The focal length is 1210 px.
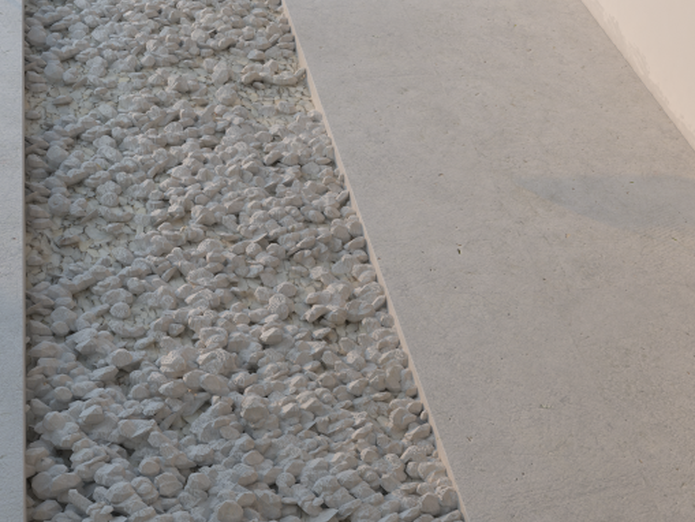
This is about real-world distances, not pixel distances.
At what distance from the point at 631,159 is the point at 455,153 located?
0.53 m

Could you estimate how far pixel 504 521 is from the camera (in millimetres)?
2344

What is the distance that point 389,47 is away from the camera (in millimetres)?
3848

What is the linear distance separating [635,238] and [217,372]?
3.99 feet

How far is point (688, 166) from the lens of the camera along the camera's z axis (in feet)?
11.4

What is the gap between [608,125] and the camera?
362 centimetres

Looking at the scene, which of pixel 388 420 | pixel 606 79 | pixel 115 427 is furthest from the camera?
pixel 606 79

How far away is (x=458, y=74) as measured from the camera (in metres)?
3.76

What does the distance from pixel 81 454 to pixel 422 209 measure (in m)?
1.19

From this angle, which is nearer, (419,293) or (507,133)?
(419,293)

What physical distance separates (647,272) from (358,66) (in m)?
1.18

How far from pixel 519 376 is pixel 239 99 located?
1.37m

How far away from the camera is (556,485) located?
7.98ft

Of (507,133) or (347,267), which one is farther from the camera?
(507,133)

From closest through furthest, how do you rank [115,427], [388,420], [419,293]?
[115,427]
[388,420]
[419,293]

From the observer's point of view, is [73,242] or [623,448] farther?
[73,242]

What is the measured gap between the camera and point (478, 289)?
2.92m

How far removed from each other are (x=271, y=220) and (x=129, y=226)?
1.17 feet

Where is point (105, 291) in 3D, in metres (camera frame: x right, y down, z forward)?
(-0.56, 0.07, 2.81)

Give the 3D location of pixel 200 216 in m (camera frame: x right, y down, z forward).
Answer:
(-0.37, -0.11, 3.06)

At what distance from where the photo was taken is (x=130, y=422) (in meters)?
2.43

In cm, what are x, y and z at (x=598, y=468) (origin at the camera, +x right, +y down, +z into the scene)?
(52, 43, 249)

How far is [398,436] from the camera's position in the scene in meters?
2.57
